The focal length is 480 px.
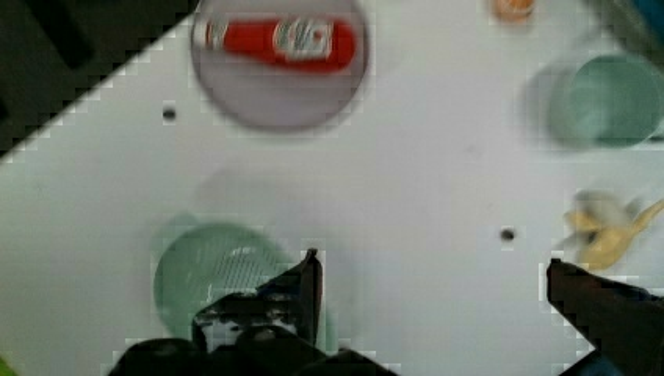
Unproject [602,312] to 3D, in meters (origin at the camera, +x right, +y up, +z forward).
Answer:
(0.075, -0.037, 0.138)

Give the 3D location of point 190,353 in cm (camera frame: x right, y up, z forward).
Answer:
(-2.9, -3.3, 9.5)

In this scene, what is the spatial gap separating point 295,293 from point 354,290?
0.437 m

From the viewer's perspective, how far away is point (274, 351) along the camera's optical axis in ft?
0.317

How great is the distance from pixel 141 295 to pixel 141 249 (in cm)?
5.2

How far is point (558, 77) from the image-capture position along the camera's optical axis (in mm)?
554

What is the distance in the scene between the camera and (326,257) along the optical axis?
54.8 centimetres

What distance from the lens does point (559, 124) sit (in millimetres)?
557

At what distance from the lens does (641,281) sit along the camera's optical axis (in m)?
0.569

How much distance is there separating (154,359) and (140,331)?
51.1cm

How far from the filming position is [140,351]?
0.318ft

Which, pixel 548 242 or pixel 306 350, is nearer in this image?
pixel 306 350

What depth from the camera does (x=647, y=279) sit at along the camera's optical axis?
569 mm

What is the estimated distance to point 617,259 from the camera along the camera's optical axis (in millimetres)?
562

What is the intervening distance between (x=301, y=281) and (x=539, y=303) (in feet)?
1.653
